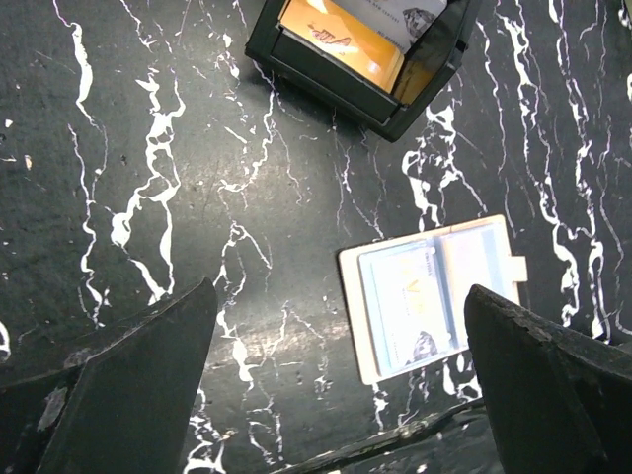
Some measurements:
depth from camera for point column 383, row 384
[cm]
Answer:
32.8 cm
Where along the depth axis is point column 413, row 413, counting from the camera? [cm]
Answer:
33.6 cm
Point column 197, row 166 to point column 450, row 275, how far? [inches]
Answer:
8.2 in
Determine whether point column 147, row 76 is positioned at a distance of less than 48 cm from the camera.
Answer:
yes
